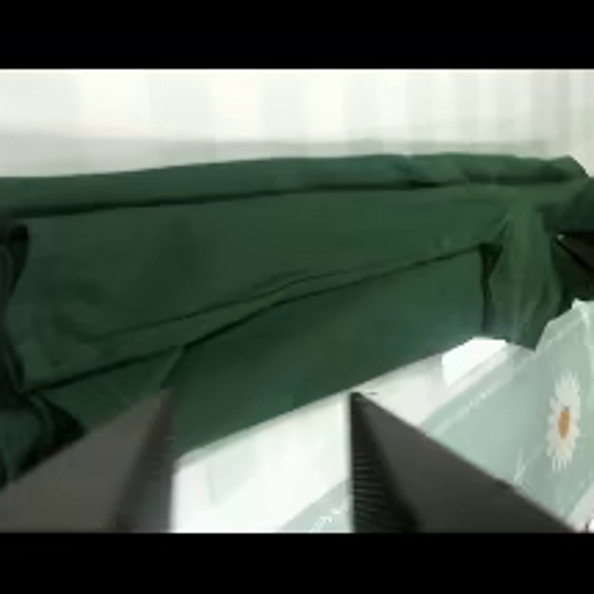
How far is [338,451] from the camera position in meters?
0.442

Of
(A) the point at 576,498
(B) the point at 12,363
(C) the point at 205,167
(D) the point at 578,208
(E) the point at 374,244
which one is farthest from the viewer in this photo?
(A) the point at 576,498

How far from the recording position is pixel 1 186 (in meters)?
0.256

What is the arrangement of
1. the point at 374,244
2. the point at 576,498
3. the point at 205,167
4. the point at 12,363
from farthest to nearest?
the point at 576,498 → the point at 374,244 → the point at 205,167 → the point at 12,363

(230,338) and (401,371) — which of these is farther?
(401,371)

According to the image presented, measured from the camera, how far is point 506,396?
25.68 inches

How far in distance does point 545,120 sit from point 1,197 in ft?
1.891

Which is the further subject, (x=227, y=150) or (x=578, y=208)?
(x=578, y=208)

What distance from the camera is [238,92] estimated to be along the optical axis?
1.167 feet

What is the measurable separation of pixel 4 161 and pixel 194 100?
0.352ft

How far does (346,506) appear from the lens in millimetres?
453

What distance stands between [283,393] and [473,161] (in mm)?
265

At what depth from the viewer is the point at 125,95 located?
11.87 inches

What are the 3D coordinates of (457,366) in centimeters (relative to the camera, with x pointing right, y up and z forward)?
(13.5, -5.8, 56.5)

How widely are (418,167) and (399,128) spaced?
3.5 centimetres

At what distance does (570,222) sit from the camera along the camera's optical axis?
64.2 cm

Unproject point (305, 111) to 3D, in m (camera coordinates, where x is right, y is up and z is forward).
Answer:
(0.005, 0.110, 0.397)

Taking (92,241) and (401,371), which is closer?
(92,241)

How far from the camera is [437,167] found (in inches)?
19.01

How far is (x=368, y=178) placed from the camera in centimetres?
42.6

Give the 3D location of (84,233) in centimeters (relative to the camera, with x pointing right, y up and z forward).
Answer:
(-8.9, 2.7, 27.5)

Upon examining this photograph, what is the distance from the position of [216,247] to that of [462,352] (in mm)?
312

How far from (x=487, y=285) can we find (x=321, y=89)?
0.717ft
